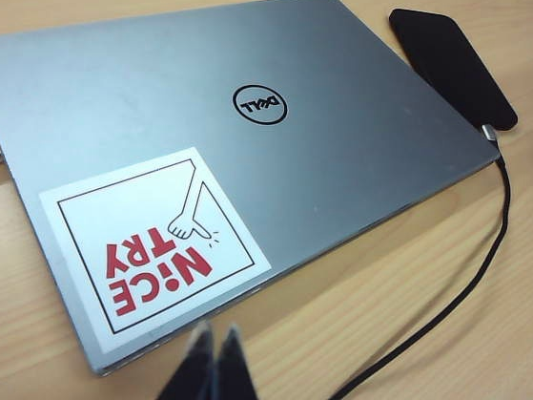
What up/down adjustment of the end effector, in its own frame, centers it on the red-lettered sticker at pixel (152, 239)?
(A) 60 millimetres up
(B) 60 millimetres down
(B)
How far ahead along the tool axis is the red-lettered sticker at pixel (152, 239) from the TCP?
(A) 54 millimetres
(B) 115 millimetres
(B)
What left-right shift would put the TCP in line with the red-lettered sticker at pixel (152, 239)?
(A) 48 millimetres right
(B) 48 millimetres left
(B)
